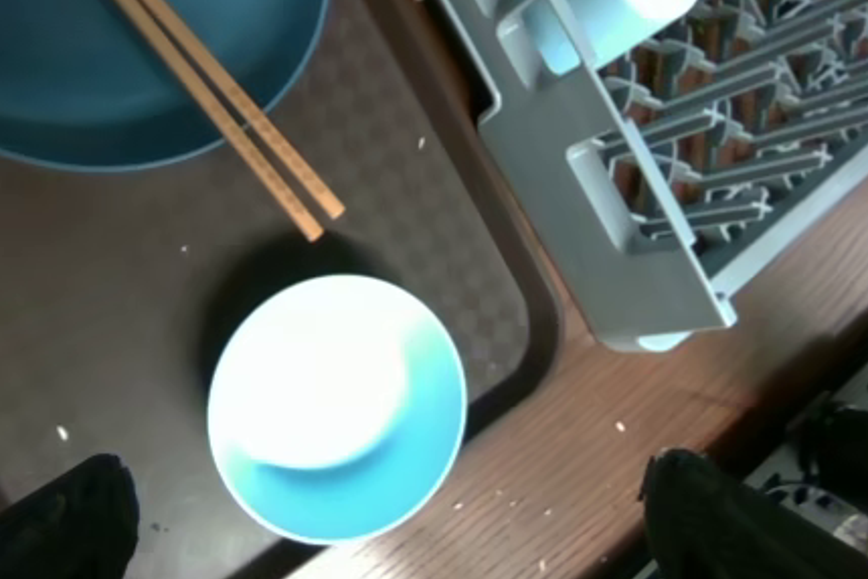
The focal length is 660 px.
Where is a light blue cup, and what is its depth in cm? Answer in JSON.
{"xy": [332, 462], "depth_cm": 34.1}
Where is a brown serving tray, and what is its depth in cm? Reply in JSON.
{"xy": [41, 292], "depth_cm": 30.4}
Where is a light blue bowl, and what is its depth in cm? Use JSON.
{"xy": [332, 505], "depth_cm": 32.0}
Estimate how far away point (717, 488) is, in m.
0.08
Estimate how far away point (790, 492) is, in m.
0.41
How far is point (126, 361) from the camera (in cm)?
31.4
